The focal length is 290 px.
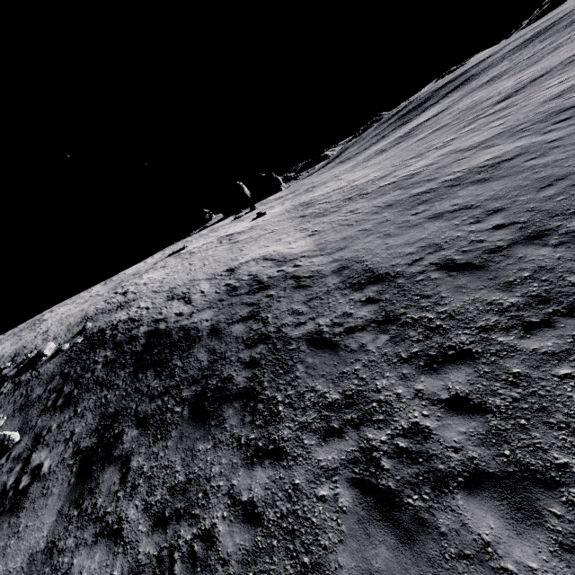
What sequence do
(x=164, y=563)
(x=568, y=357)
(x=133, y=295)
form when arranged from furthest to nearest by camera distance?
(x=133, y=295) > (x=164, y=563) > (x=568, y=357)

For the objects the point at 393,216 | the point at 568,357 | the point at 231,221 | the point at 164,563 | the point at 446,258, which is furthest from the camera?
the point at 231,221

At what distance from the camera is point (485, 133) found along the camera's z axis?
1680 cm

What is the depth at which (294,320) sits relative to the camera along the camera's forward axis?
9734mm

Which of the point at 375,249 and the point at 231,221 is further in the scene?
the point at 231,221

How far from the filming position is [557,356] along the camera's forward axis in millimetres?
4457

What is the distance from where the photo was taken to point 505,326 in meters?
5.38

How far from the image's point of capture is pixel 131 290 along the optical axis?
2403cm

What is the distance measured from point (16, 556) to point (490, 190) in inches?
691

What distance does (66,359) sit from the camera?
17.0 m

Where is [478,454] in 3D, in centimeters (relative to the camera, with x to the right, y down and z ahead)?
(267, 233, 402)

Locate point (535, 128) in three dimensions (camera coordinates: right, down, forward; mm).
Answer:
(11125, -7142, 12875)

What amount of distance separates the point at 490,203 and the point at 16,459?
19.3 metres

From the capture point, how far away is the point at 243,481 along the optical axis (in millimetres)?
5727

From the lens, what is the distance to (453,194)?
11609mm

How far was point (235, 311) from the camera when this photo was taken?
12914 millimetres

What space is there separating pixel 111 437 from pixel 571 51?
39721 mm

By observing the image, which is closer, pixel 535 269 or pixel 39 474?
pixel 535 269

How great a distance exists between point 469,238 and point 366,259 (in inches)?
135

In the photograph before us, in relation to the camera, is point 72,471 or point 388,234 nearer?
point 72,471

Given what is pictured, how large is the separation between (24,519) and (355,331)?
424 inches

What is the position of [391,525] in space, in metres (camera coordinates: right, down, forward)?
(1.41, 3.22, 3.89)

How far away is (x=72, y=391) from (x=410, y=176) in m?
21.5
